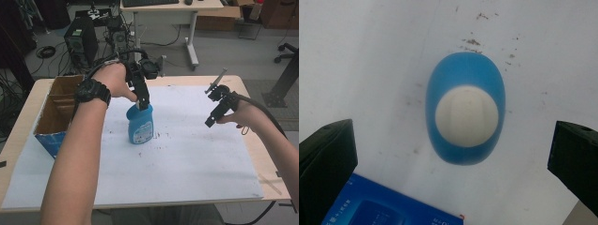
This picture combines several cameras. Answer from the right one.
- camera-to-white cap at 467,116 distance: 97 mm
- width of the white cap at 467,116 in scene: 32 mm
